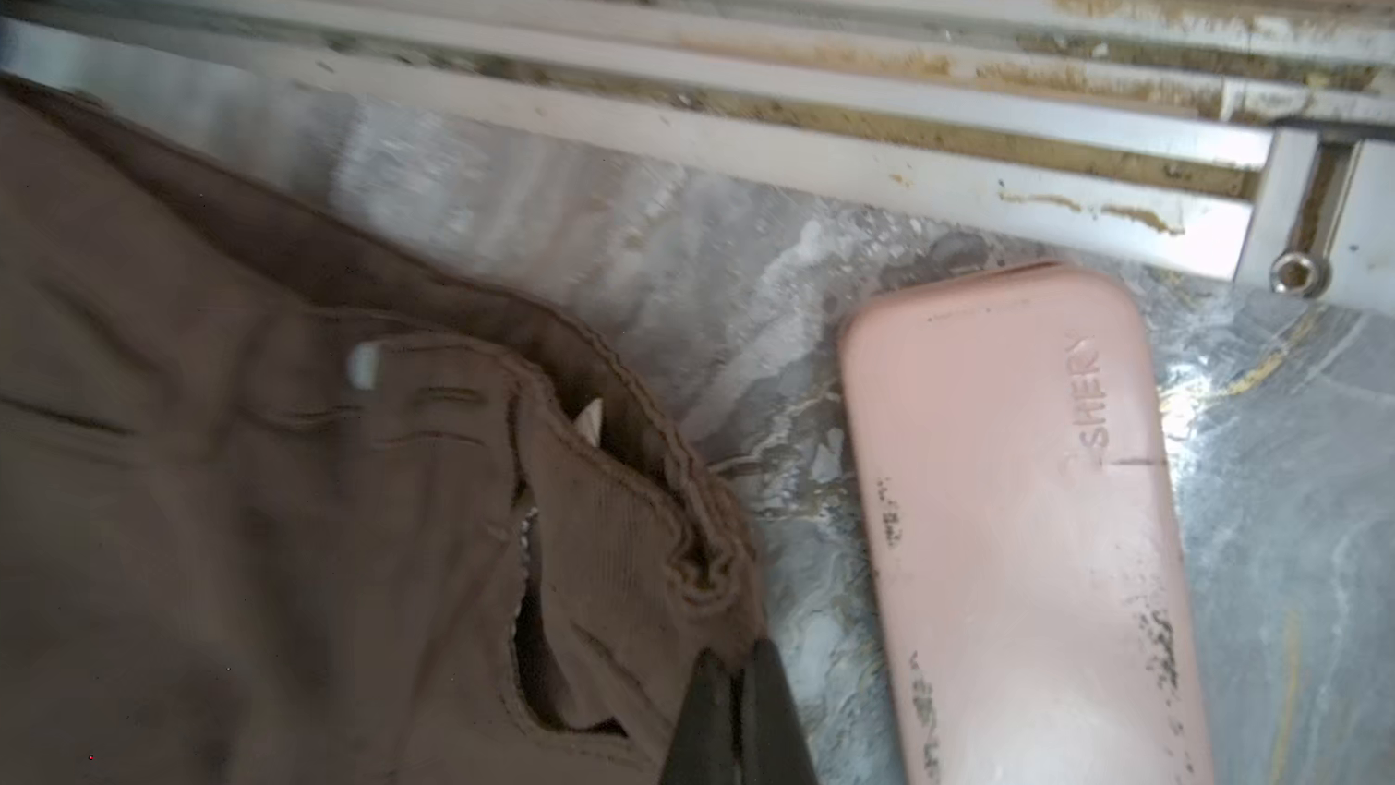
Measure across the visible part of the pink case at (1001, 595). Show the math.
Actual span ≈ 6.6 cm
Endpoints: (882, 615), (1183, 567)
Span in the image = √((1183 - 882)² + (615 - 567)²) = 305 px
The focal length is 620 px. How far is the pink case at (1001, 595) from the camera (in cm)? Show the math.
Distance = focal length · actual span / span in the image = 620 · 6.6 / 305 = 13.4 cm
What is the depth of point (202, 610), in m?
0.198
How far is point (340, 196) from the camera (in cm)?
22.8
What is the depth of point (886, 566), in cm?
15.1
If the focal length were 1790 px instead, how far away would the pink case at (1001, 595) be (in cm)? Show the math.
Distance = focal length · actual span / span in the image = 1790 · 6.6 / 305 = 38.7 cm
